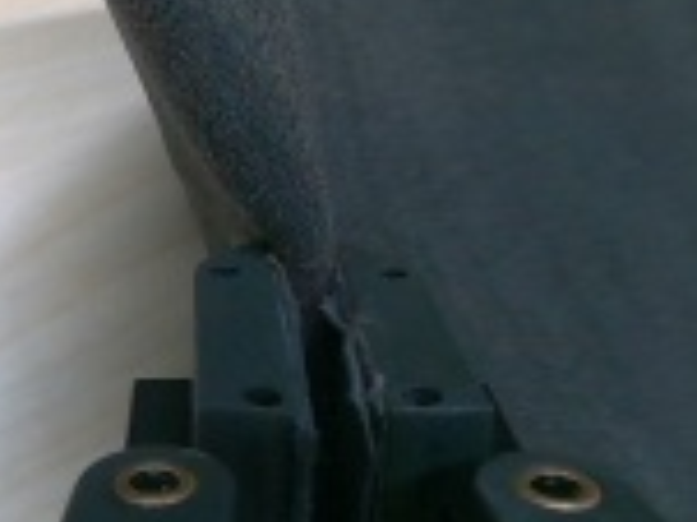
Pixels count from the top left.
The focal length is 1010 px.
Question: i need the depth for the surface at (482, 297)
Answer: From where the picture was taken, the surface at (482, 297) is about 19.6 centimeters away.

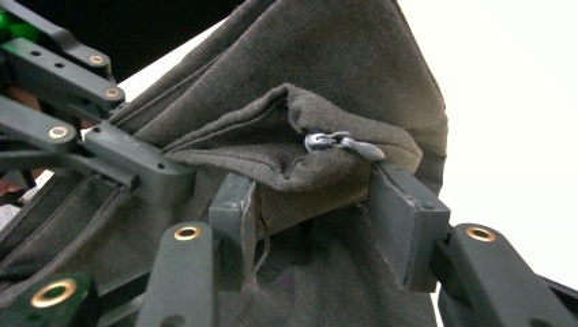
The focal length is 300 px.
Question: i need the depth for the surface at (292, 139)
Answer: From where the picture was taken, the surface at (292, 139) is about 10.6 centimeters away.

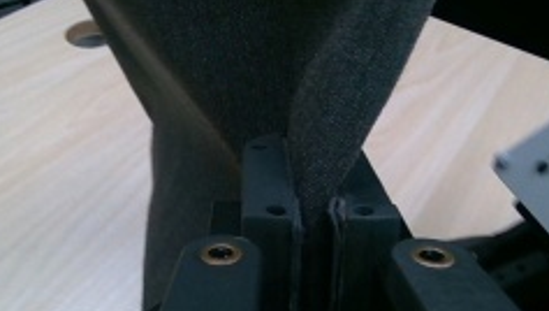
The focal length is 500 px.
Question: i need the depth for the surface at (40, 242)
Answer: From where the picture was taken, the surface at (40, 242) is about 30.0 centimeters away.

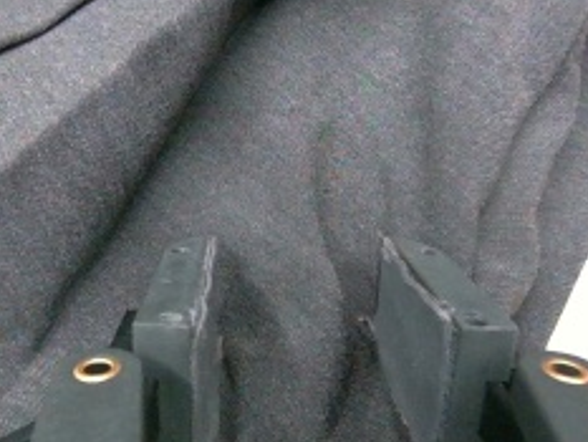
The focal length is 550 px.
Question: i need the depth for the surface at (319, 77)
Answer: From where the picture was taken, the surface at (319, 77) is about 12.8 centimeters away.

